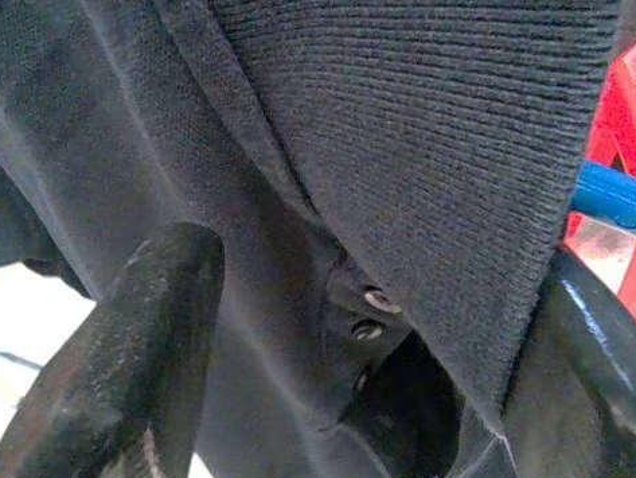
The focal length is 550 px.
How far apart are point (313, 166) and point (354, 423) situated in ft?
0.35

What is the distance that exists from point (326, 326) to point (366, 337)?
0.42 inches

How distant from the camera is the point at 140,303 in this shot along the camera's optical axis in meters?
0.07

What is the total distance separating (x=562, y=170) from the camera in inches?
2.52

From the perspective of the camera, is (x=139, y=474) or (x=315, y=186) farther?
(x=315, y=186)

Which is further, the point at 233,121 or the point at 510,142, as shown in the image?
the point at 233,121

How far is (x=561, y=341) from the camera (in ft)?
0.22

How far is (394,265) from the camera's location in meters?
0.09

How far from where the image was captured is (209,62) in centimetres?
8.4

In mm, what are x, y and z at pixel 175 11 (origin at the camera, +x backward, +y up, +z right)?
(-79, 33, -21)

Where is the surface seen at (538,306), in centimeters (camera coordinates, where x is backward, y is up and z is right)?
(-7.3, -0.9, 2.9)

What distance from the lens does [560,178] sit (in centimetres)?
6.4

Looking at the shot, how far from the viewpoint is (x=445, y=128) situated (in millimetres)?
72

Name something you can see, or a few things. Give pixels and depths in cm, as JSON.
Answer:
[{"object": "hanging dark cloth", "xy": [412, 53], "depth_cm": 7.0}]

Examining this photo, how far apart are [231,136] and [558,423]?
0.220 ft

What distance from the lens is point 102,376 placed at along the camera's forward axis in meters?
0.06

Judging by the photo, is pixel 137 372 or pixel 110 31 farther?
pixel 110 31

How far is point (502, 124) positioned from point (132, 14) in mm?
57
